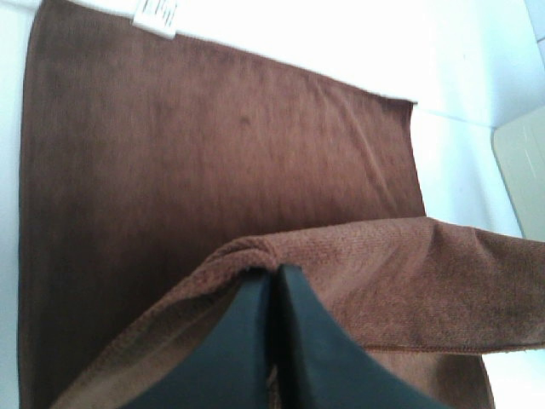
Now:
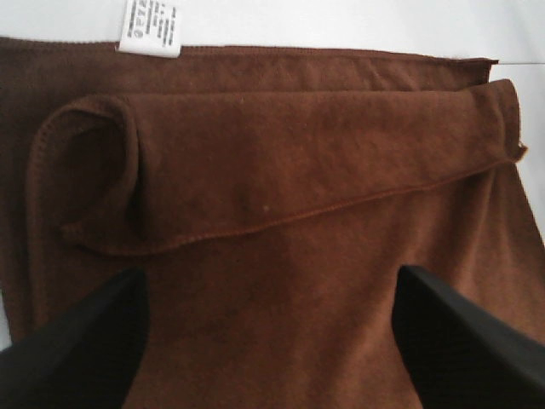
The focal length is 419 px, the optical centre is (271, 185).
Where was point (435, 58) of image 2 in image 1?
[369, 92]
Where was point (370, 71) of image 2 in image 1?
[315, 87]
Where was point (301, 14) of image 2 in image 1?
[270, 35]
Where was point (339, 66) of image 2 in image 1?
[292, 78]
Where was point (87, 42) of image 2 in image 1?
[111, 13]
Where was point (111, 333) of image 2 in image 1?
on the gripper
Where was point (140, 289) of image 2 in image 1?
on the gripper
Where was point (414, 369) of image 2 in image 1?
on the gripper
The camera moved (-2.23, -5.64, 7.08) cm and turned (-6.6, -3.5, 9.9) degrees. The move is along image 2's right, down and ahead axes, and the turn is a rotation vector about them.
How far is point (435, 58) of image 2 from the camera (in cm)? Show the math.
Same point in image 1: (369, 92)
Lens distortion: small
Without the rotation = (369, 92) rotated by (6.6, 3.5, -9.9) degrees = (378, 19)
Parallax in x = 378 - 435 = -57 px
Pixels from centre = 378 - 271 = 107 px
Depth = (focal length * move right - pixels from centre * move ahead) / parallax = (419 * (-2.23) - 107 * 7.08) / (-57) = (-934.37 - 757.56) / (-57) = -1691.93 / (-57) = 29.7 cm
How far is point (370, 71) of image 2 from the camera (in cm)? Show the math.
Same point in image 1: (315, 87)
Lens distortion: small
Without the rotation = (315, 87) rotated by (6.6, 3.5, -9.9) degrees = (320, 25)
Parallax in x = 320 - 370 = -50 px
Pixels from centre = 320 - 271 = 49 px
Depth = (focal length * move right - pixels from centre * move ahead) / parallax = (419 * (-2.23) - 49 * 7.08) / (-50) = (-934.37 - 346.92) / (-50) = -1281.29 / (-50) = 25.6 cm
